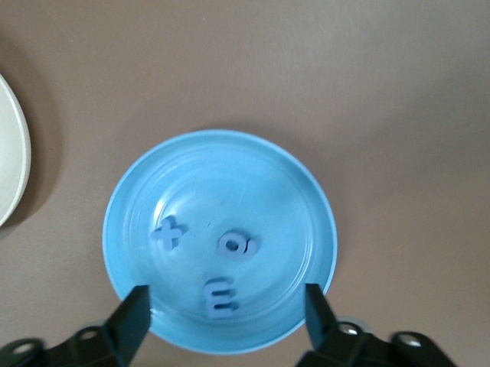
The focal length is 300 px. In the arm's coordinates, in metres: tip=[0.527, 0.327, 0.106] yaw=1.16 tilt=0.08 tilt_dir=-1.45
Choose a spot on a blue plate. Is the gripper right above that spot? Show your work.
Blue plate: at (218, 221)
Going straight down, the gripper lands at: (241, 233)
Gap right in the picture ≈ -0.021 m
Gap up in the picture ≈ 0.011 m
Picture right, in the arm's axes = (cos(yaw), sin(yaw)) = (cos(1.16), sin(1.16)) = (0.399, 0.917)
Picture up, in the arm's axes = (-sin(yaw), cos(yaw)) = (-0.917, 0.399)
Move = gap right × picture right + gap up × picture up = -0.021 × (0.399, 0.917) + 0.011 × (-0.917, 0.399) = (-0.018, -0.015) m
Goal = tip + move = (0.527, 0.327) + (-0.018, -0.015) = (0.509, 0.312) m
Distance to move = √((-0.018)² + (-0.015)²) = 0.023 m
Lined up (within 0.02 m)? 0.023 ≥ 0.02, so no
